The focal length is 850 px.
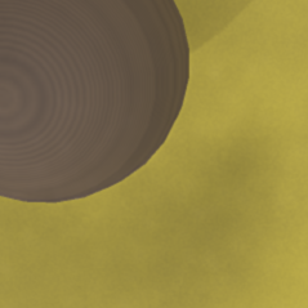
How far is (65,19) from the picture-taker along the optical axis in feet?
0.582

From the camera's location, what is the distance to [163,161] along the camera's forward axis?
0.817 ft

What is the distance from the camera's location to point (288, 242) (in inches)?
9.90

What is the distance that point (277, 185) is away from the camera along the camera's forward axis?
246mm

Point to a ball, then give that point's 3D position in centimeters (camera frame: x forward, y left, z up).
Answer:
(40, 59), at (17.6, 2.2, 1.9)

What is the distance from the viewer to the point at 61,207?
0.848ft
